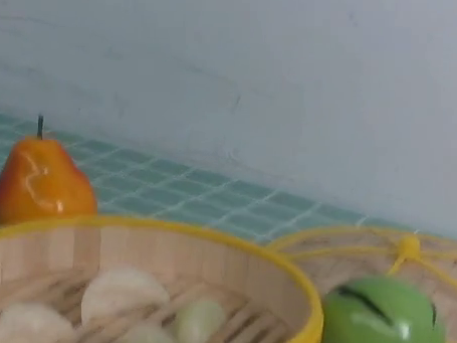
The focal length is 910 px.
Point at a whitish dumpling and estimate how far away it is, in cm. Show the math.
Position in the image: (123, 291)
Edge pixels: (82, 300), (158, 281)
Apparent span = sqrt((158 - 82)^2 + (300 - 281)^2) = 78 px
Real span ≈ 5.1 cm
Distance = focal length * real span / apparent span = 910 * 5.1 / 78 = 59.5 cm
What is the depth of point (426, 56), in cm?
75.3
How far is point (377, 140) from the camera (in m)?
0.80
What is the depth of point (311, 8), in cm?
78.8
